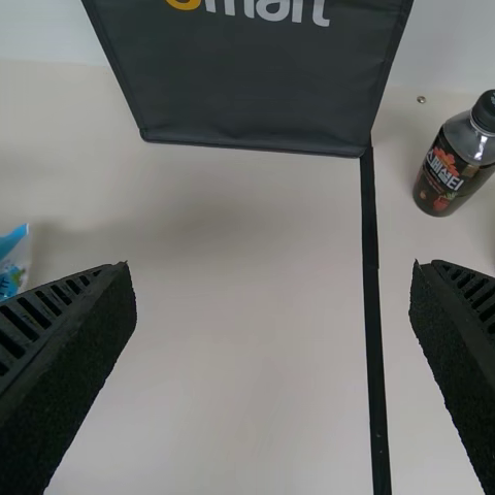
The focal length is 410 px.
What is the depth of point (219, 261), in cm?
46.4
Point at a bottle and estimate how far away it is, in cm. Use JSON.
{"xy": [473, 141], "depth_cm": 40.1}
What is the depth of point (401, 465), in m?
0.39
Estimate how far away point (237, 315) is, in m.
0.44
